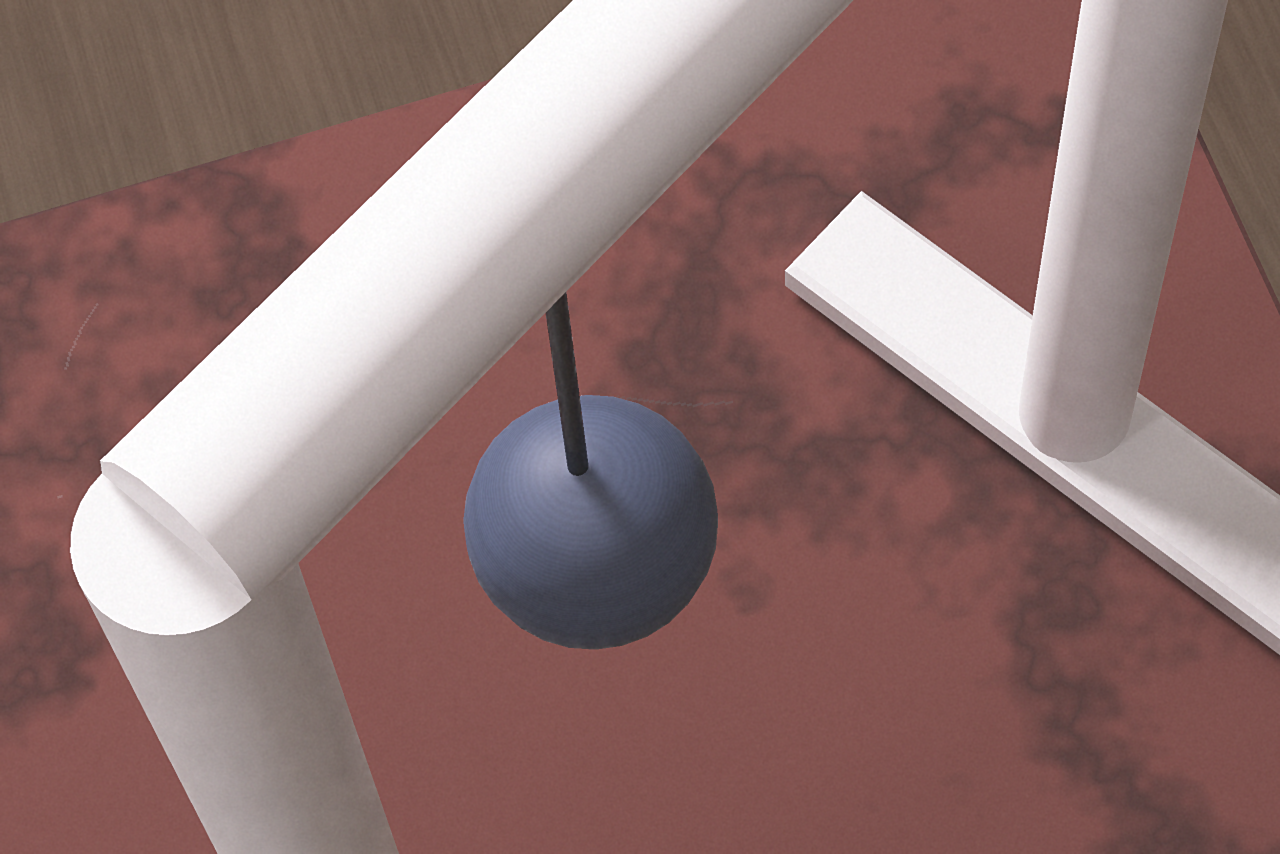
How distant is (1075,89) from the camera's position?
0.64m

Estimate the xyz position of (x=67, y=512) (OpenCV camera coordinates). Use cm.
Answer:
(-14.3, 2.1, 79.7)

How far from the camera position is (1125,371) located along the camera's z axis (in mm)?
735

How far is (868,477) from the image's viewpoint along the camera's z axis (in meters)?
0.79

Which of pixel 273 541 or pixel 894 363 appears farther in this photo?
pixel 894 363

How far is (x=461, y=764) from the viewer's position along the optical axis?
30.09 inches

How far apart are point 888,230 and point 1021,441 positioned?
0.217 feet

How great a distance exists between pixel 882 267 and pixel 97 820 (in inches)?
9.27

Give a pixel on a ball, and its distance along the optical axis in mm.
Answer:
(592, 525), 517 mm

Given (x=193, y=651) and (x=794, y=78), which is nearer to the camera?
(x=193, y=651)

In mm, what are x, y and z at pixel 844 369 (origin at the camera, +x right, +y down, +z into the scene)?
(52, -14, 805)

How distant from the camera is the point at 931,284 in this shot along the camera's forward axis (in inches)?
31.42

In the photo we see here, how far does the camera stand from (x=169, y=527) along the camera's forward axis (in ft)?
1.35

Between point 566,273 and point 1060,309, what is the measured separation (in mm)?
304

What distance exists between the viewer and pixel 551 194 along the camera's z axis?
0.42 metres

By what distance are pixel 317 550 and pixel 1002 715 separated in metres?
0.17

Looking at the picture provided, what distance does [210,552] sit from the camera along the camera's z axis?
405mm

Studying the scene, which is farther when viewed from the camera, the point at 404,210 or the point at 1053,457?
the point at 1053,457
